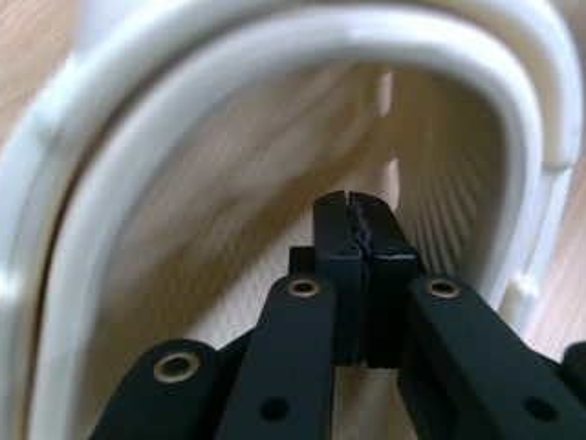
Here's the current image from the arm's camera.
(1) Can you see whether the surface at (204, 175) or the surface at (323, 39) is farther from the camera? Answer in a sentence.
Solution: Comparing the surface at (204, 175) with the surface at (323, 39), the object at greater depth is the surface at (204, 175).
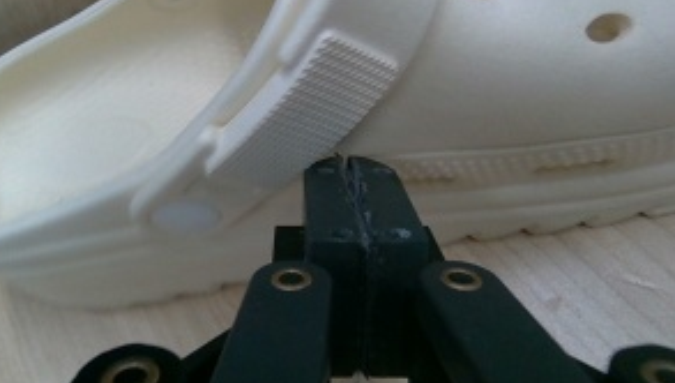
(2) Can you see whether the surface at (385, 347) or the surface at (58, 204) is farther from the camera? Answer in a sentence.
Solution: Comparing the surface at (385, 347) with the surface at (58, 204), the object at greater depth is the surface at (58, 204).
